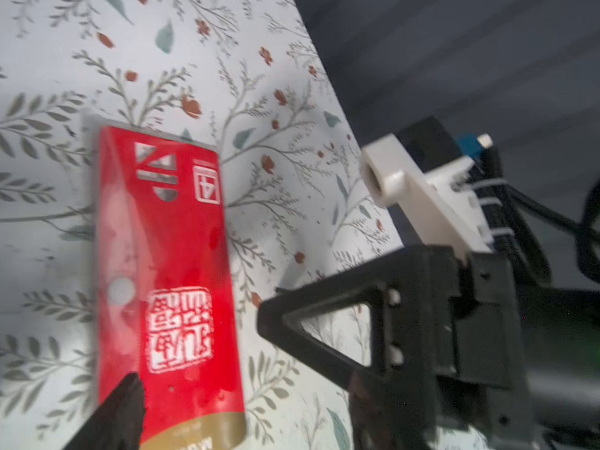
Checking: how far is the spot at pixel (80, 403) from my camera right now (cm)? 12.4 centimetres
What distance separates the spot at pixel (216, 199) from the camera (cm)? 19.7 centimetres
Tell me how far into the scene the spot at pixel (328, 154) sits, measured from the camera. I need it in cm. 33.0 centimetres
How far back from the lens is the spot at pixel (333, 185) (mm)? 320 millimetres
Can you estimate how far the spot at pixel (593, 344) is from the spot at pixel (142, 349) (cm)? 19.0 centimetres
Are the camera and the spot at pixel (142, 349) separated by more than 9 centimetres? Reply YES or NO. YES
